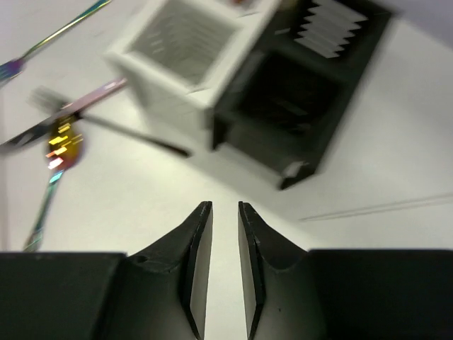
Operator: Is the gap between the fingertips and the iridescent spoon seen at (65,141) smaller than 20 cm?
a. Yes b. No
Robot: b
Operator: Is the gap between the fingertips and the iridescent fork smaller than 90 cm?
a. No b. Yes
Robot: b
